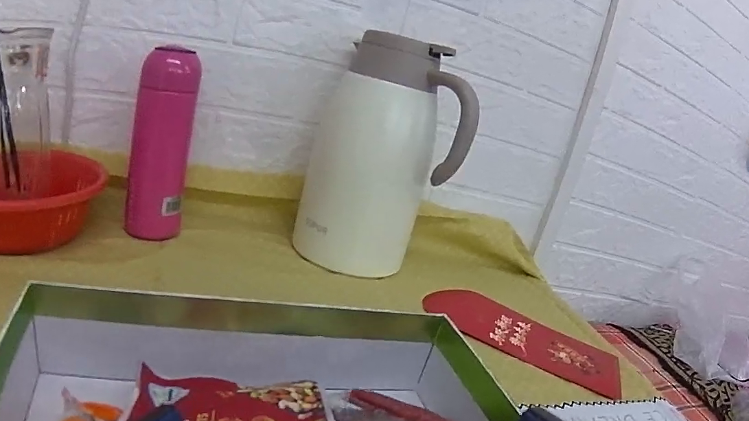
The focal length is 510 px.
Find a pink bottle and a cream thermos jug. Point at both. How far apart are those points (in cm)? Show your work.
Pink bottle: pixel (160, 143), depth ≈ 47.3 cm
Cream thermos jug: pixel (382, 158), depth ≈ 51.2 cm
Gap across the image ≈ 22.3 cm
Depth gap = 51.2 − 47.3 = 3.9 cm
Straight-line distance = √(gap across the image² + depth gap²) = √(22.3² + 3.9²) = 22.6 cm
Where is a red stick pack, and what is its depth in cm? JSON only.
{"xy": [400, 415], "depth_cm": 27.1}
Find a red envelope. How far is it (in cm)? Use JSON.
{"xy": [525, 343], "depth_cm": 50.6}
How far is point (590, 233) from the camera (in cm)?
78.0
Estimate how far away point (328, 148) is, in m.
0.527
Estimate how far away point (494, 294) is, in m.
0.610
